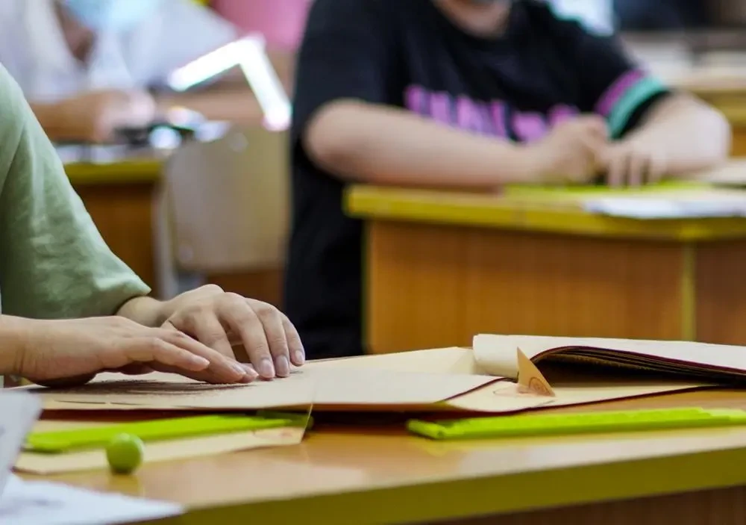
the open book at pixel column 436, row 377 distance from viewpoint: 1.47 m
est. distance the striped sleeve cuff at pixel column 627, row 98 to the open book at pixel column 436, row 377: 1.84 m
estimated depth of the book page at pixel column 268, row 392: 1.43 m
